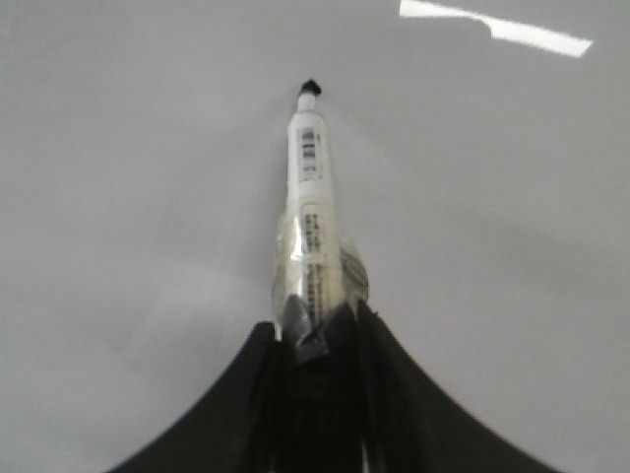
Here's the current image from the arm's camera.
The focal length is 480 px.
[INFO] point (465, 17) ↔ point (137, 185) distance (cm): 15.3
[INFO] viewer distance to point (142, 25) (cm): 20.5
[INFO] depth reading for point (327, 215) (cm): 14.7
[INFO] true distance point (552, 74) to point (221, 154) (cm): 13.2
[INFO] measured distance point (142, 25) to point (590, 327) (cm): 21.9
